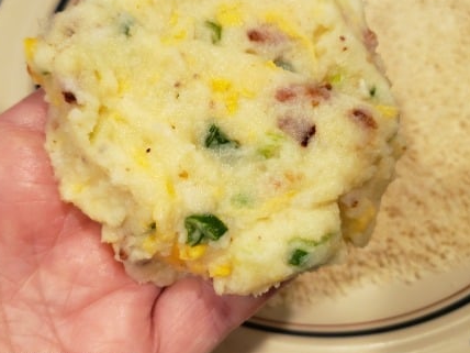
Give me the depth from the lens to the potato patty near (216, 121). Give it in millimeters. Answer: About 259 millimetres
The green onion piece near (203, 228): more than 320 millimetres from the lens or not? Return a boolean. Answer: False
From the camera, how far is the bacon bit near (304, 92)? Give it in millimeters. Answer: About 261 millimetres
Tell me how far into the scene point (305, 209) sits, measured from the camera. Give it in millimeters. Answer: About 252 millimetres
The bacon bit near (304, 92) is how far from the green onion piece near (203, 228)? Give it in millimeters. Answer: About 43 millimetres
